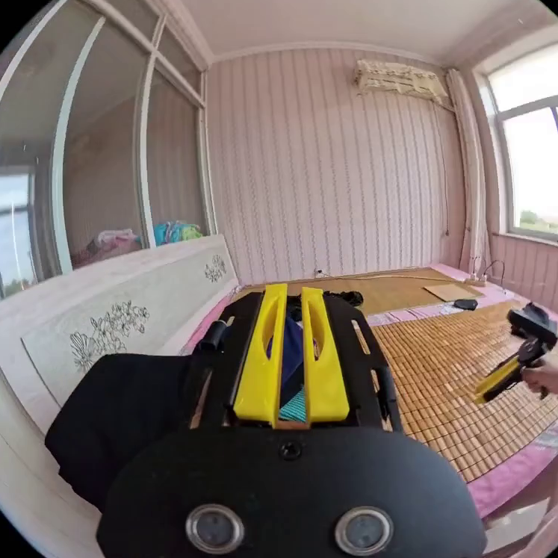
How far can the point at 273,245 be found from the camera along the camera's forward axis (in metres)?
2.27

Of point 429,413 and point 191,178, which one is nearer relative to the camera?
point 429,413

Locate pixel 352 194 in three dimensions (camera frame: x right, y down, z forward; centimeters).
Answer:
(76.1, -89.4, 201.7)

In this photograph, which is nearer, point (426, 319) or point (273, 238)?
point (426, 319)

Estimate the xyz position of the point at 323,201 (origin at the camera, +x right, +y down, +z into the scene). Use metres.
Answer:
(0.448, -0.814, 2.077)

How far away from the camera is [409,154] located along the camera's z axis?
1.80 meters

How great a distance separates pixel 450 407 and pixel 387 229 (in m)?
2.00

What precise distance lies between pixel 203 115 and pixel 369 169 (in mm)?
1977

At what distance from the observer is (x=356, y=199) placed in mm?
2025

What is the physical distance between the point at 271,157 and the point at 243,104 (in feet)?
2.48

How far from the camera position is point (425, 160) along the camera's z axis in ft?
5.87

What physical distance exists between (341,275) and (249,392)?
2286 millimetres

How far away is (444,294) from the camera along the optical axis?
4.009ft

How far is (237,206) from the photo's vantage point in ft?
7.23

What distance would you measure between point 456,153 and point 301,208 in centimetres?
207.4

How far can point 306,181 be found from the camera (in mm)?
2039

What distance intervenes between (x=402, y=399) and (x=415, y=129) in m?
2.65

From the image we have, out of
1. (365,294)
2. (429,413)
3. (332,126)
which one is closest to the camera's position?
(429,413)

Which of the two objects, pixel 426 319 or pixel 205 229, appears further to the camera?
pixel 205 229

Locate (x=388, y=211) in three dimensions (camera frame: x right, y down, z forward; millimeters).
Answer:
(1166, -749, 2011)

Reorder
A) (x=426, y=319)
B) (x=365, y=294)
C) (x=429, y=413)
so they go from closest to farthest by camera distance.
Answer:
(x=429, y=413) < (x=426, y=319) < (x=365, y=294)

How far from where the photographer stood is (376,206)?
2015mm

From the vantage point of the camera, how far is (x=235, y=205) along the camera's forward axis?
2.20 meters
